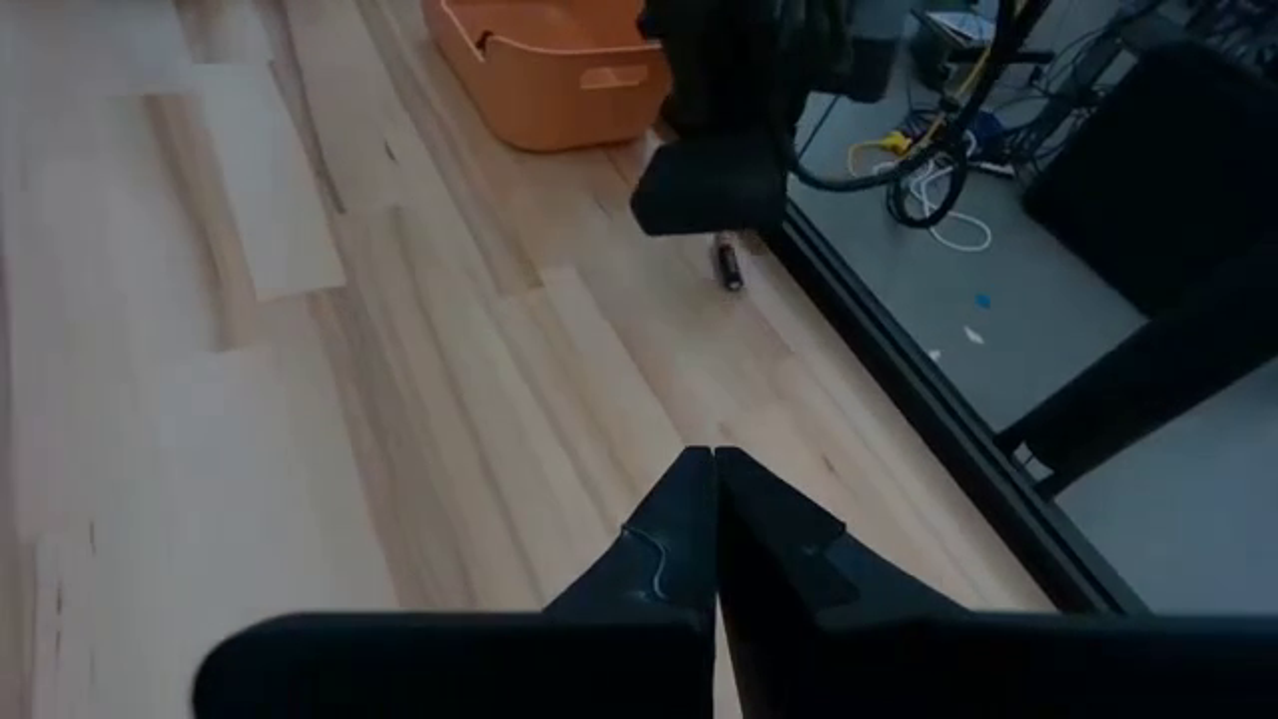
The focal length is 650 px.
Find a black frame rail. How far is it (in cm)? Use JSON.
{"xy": [901, 380], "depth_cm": 36.4}
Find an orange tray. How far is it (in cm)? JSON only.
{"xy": [550, 72], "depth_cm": 36.3}
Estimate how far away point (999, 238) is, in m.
2.029
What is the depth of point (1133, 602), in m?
0.310
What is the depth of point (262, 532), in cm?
25.0
